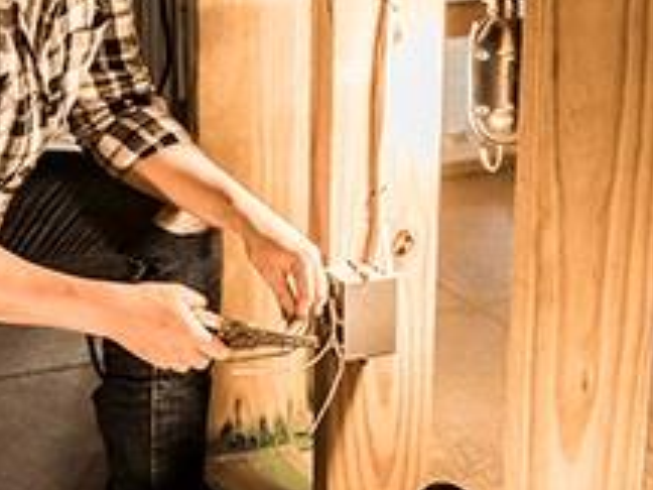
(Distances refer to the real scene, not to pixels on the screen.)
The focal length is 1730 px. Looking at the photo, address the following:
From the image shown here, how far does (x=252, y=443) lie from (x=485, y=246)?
1.09 metres

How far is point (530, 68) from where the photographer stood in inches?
61.5

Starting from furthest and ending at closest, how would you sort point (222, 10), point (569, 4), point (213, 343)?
1. point (222, 10)
2. point (213, 343)
3. point (569, 4)

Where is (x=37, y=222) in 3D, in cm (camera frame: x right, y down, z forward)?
(-36, -3, 213)

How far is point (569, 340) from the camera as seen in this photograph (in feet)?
5.43

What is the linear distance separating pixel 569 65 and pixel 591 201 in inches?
5.3

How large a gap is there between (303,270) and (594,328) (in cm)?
44

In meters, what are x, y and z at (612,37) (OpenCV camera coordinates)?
(0.26, -0.19, 1.57)

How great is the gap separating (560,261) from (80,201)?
73cm

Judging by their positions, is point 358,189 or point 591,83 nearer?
point 591,83

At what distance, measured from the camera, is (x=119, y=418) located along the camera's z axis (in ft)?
7.09

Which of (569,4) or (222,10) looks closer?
(569,4)

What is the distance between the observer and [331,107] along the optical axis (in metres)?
1.99

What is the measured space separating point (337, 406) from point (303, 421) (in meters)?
0.61

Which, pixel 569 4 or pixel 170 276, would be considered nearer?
pixel 569 4

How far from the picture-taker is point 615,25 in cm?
156

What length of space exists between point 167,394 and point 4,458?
23.0 inches

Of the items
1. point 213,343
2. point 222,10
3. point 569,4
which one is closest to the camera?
point 569,4

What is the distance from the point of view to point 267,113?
243cm

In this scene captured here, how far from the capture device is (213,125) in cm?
239

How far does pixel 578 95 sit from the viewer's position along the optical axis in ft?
5.15

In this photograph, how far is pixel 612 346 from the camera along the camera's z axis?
167 centimetres

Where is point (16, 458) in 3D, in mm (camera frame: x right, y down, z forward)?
(-469, 322, 2623)
